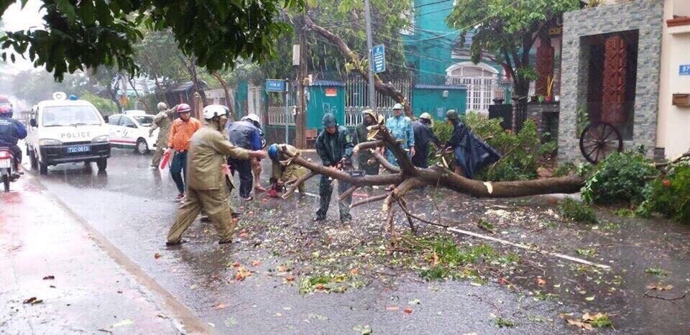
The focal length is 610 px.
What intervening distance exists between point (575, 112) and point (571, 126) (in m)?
0.31

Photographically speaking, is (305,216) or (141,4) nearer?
(141,4)

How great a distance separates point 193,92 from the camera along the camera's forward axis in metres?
32.8

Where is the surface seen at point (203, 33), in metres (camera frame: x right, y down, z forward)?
(-0.79, -0.75, 3.39)

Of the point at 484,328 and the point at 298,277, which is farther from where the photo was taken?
the point at 298,277

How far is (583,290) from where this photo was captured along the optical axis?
18.1ft

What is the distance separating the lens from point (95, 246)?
726 cm

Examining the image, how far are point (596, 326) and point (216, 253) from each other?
427 centimetres

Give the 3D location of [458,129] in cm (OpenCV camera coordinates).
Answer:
(216, -73, 1151)

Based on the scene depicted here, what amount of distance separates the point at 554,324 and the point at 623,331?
1.64 feet

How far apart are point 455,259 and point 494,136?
21.2ft

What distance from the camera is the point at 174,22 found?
3.25 metres

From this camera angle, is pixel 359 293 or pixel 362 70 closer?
pixel 359 293

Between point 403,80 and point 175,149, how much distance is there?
14.3m

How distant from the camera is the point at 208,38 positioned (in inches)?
136

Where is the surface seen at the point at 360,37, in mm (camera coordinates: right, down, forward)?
(546, -4585, 21484)

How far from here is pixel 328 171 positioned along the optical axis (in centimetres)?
775

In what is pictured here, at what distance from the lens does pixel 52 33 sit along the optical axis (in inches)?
119

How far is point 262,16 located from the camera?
12.7 ft

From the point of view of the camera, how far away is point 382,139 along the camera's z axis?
23.8 feet

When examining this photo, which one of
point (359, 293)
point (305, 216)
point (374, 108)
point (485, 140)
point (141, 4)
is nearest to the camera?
point (141, 4)

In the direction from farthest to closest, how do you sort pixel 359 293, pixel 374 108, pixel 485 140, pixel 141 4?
pixel 374 108 > pixel 485 140 > pixel 359 293 > pixel 141 4

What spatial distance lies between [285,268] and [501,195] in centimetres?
387
